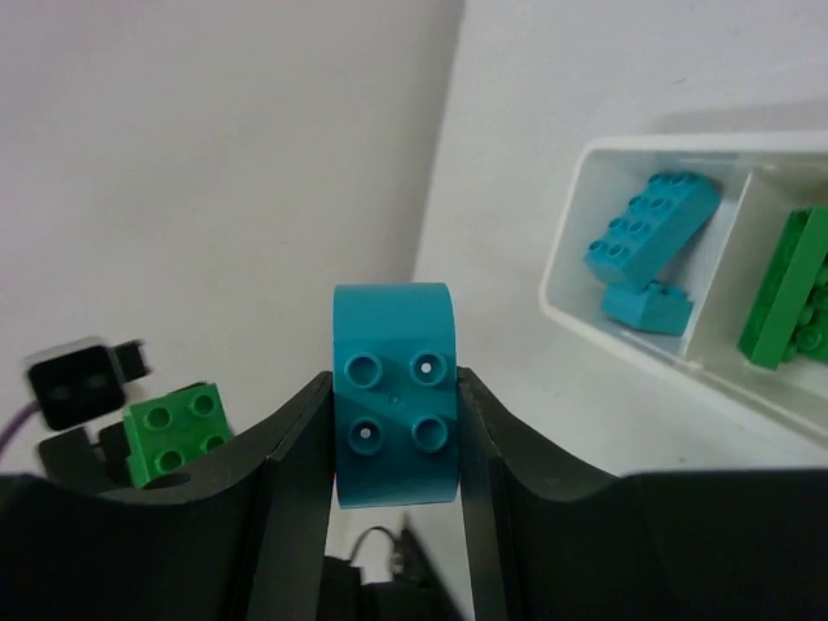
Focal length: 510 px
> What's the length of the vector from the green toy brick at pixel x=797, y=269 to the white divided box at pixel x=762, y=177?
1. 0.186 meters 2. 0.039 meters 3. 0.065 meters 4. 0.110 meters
2
